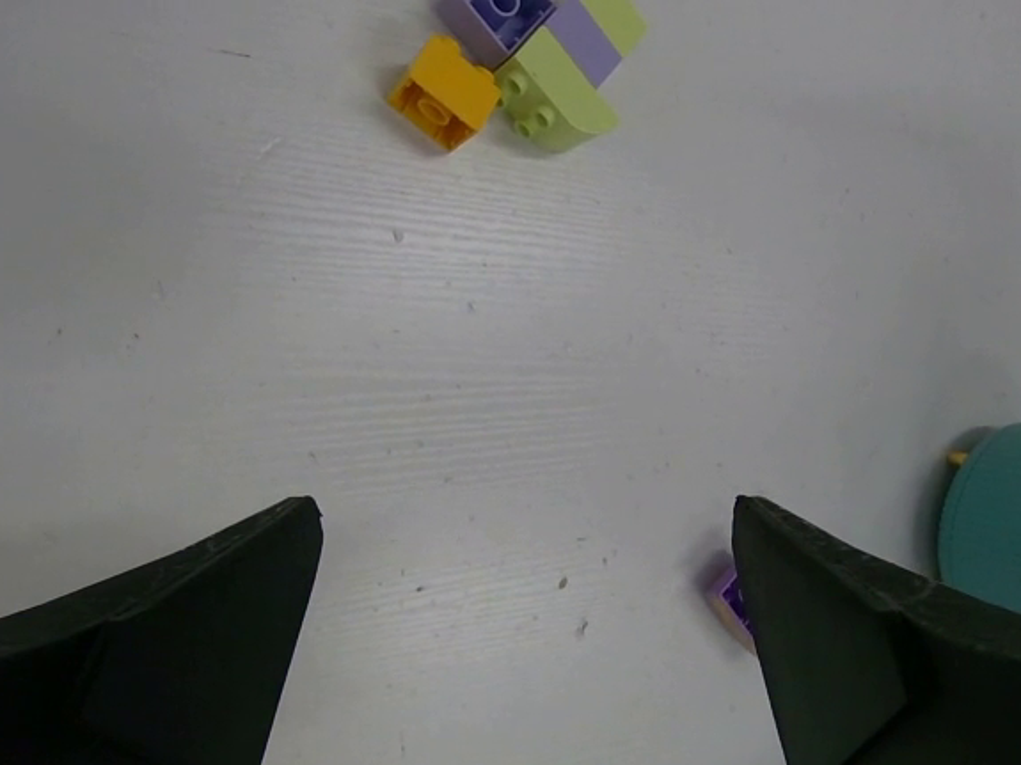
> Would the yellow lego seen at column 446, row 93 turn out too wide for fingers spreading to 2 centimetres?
yes
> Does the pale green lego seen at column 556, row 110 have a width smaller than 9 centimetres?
yes
